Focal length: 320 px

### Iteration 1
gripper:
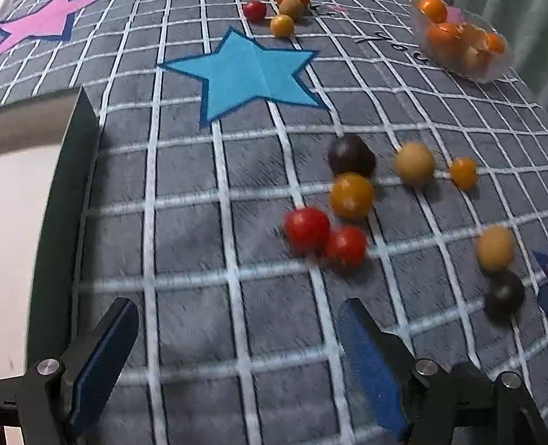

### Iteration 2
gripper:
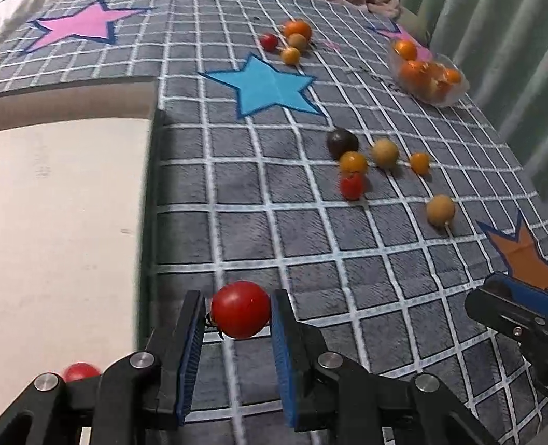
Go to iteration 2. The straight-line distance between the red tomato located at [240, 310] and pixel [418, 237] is 180 millimetres.
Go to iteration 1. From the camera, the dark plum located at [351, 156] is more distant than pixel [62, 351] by 58 millimetres.
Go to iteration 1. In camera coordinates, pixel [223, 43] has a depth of 244 millimetres.
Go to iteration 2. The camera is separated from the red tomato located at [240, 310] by 111 millimetres.
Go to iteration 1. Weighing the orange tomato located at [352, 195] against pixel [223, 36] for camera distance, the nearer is the orange tomato located at [352, 195].
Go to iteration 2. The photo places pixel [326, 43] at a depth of 417 millimetres.
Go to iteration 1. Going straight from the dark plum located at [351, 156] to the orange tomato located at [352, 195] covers 26 millimetres.
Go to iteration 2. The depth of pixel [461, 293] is 216 millimetres.
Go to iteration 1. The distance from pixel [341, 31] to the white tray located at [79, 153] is 266 millimetres.
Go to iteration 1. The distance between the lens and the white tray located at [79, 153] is 149 millimetres.
